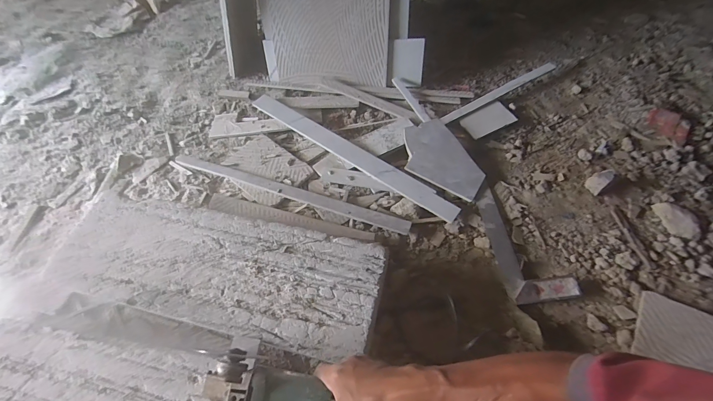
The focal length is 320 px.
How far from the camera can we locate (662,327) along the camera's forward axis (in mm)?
566

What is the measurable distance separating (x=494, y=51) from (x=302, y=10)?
1.945 feet

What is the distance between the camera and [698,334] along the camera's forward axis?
0.553 meters

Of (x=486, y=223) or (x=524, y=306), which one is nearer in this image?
(x=524, y=306)

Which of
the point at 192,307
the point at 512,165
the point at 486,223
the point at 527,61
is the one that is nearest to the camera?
the point at 192,307

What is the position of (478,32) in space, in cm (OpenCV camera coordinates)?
(39.5, -54.7, 105.2)

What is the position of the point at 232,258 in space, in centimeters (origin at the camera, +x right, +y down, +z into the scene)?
(-21.9, 10.3, 57.0)

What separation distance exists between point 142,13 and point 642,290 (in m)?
1.803

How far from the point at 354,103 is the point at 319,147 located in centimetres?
16.2

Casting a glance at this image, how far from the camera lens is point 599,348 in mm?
569

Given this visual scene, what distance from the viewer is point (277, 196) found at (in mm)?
734

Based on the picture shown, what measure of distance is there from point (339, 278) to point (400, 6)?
0.663m

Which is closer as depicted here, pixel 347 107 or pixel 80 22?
pixel 347 107

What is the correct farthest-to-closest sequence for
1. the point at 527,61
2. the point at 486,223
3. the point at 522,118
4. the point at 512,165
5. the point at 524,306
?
the point at 527,61 > the point at 522,118 > the point at 512,165 > the point at 486,223 > the point at 524,306

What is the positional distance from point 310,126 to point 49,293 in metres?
0.642

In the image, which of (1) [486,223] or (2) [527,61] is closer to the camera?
(1) [486,223]

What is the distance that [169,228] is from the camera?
23.39 inches

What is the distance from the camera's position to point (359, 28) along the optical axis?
823 mm

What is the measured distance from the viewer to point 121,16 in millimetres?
1282

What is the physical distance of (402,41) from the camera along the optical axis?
0.831 meters

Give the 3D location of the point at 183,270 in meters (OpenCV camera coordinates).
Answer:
(-0.303, 0.122, 0.566)

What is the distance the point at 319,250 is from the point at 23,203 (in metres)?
0.789

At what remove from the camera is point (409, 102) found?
84.9 centimetres
